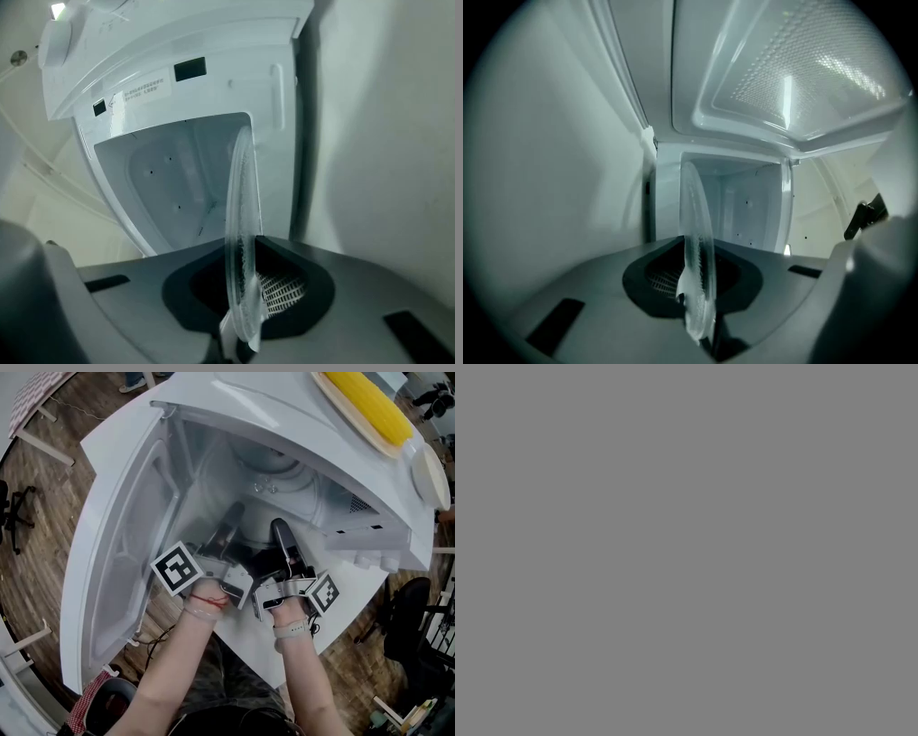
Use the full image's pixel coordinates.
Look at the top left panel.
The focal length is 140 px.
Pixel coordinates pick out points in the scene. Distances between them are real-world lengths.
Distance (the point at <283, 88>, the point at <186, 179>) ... 0.33m
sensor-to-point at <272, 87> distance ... 0.07m
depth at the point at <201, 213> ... 0.40m
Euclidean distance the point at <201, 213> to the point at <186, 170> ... 0.13m
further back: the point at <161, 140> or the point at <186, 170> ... the point at <186, 170>
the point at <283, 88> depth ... 0.07m
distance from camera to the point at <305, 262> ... 0.06m
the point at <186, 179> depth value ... 0.36m
